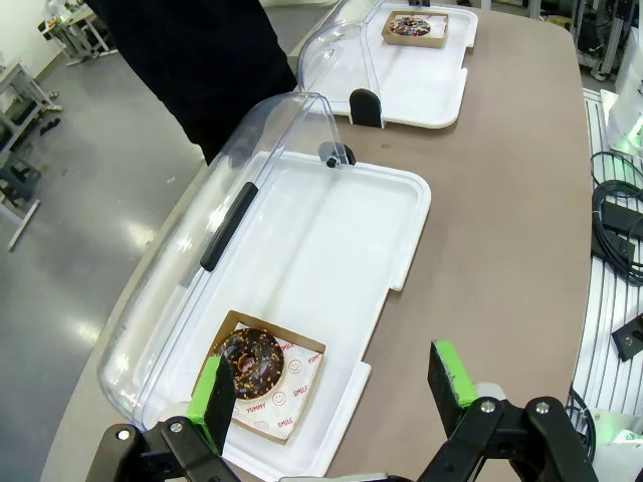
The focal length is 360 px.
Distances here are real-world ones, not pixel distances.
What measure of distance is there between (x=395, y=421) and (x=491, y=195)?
1.135ft

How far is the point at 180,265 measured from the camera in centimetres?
34.2

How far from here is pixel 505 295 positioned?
42.8cm

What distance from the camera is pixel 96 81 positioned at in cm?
313.7

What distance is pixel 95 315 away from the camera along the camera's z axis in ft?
5.46

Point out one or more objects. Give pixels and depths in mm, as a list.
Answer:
- chocolate donut [248,363]: 426 mm

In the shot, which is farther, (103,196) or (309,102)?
(103,196)

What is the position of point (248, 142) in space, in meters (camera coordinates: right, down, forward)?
(-0.082, -0.119, 0.399)

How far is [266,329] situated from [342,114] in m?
0.40

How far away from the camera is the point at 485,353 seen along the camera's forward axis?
40.0cm

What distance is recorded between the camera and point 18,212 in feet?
7.77

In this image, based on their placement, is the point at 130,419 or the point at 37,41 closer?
the point at 130,419

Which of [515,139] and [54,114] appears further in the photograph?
[54,114]

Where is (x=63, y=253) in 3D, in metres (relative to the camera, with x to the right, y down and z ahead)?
(-1.666, 0.050, 1.952)

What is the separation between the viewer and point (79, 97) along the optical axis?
306.0 cm

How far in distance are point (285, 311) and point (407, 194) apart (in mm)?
241

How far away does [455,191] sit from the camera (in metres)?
0.52

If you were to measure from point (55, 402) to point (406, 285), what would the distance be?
2.00 metres
